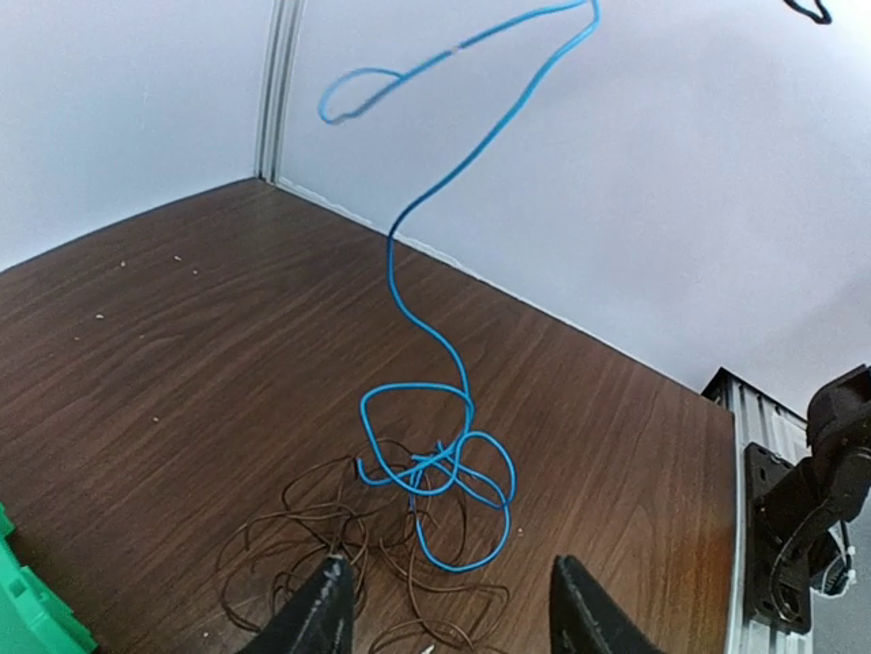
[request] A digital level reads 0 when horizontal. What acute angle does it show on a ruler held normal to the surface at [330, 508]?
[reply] approx. 90 deg
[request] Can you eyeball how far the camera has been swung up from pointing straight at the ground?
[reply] approx. 55 deg
